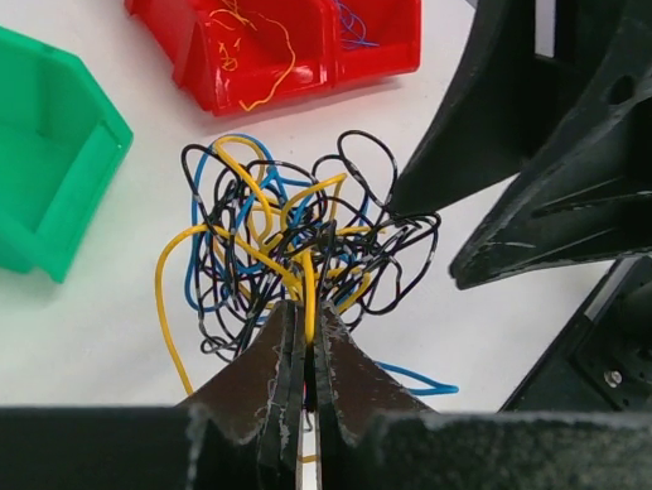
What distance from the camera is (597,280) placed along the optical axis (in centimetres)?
52.9

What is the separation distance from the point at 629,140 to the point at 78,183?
0.286 metres

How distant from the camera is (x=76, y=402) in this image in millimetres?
299

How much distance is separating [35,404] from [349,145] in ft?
1.061

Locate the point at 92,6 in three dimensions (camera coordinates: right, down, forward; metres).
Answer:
(-0.201, -0.204, 0.465)

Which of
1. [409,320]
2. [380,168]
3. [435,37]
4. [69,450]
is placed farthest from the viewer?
[435,37]

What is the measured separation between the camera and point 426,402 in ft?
1.267

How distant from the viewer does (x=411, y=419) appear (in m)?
0.033

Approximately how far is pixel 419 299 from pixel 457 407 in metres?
0.085

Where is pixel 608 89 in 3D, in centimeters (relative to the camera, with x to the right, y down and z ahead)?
(8.6, -4.7, 16.7)

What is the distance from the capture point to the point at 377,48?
50.7cm

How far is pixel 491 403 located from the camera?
406 millimetres

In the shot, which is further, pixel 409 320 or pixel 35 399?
pixel 409 320

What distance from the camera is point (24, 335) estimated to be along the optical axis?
1.008 feet

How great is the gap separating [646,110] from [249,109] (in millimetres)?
312

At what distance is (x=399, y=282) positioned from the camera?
427 mm

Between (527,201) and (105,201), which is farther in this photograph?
(105,201)

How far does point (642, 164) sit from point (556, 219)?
0.033m

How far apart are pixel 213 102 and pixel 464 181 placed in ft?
0.778

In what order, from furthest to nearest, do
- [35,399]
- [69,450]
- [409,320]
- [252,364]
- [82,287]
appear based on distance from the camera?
[409,320] → [82,287] → [35,399] → [252,364] → [69,450]

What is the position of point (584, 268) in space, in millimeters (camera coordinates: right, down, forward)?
(250, 23, 532)

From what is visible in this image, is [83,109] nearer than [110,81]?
Yes

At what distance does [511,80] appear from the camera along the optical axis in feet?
0.715
